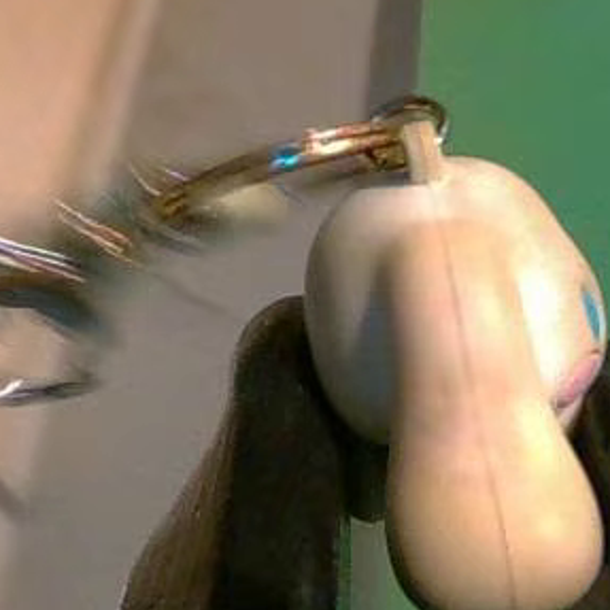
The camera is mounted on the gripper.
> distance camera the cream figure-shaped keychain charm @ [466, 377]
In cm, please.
Looks like 6.5 centimeters.
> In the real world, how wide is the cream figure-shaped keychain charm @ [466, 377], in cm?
2.3 centimeters
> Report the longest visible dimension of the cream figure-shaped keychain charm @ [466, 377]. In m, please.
It's about 0.036 meters long.
